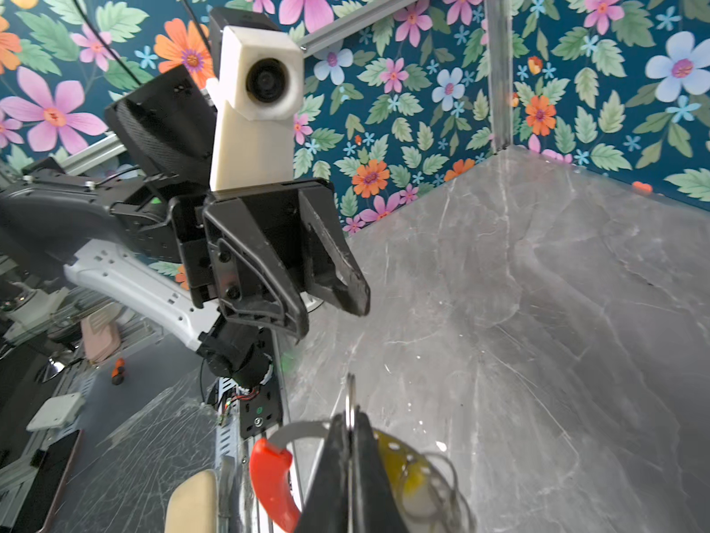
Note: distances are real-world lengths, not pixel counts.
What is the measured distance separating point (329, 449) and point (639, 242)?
1.983 ft

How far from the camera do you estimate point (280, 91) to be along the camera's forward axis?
14.4 centimetres

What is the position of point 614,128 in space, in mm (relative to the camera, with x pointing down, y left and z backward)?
(-241, -481, -558)

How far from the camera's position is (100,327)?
0.78 meters

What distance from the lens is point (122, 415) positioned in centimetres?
59.4

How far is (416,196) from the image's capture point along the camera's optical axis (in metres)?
0.85

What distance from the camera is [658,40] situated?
44.2cm

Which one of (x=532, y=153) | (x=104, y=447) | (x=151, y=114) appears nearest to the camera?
(x=151, y=114)

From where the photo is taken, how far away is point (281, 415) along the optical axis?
48.1cm

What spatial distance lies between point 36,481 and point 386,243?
784 millimetres

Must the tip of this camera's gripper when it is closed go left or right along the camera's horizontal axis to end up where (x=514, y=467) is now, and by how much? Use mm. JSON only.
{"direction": "right", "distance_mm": 180}

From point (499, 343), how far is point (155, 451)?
0.59 meters

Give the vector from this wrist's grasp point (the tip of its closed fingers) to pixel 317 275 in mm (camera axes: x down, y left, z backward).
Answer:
(-43, 20, -91)

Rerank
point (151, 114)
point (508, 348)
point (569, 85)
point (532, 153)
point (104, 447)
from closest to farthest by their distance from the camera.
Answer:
1. point (151, 114)
2. point (508, 348)
3. point (104, 447)
4. point (569, 85)
5. point (532, 153)

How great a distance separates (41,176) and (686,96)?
0.84 meters

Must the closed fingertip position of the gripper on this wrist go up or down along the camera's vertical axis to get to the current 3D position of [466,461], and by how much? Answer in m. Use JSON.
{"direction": "down", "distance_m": 0.167}

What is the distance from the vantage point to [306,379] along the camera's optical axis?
51.3 cm

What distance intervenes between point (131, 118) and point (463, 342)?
45.8 cm

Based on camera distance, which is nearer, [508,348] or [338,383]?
[508,348]

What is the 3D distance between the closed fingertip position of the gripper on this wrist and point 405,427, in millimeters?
357

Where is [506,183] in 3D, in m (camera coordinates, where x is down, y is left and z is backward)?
(-0.177, -0.343, -0.683)

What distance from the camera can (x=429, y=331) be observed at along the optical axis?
1.626 feet

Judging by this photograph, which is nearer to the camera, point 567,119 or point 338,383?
point 338,383

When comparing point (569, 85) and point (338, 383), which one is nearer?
point (338, 383)

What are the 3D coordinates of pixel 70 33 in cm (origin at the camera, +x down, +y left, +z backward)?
(-35.5, 46.5, -46.8)

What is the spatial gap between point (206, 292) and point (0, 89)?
0.64m

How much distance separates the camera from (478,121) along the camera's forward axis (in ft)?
2.60
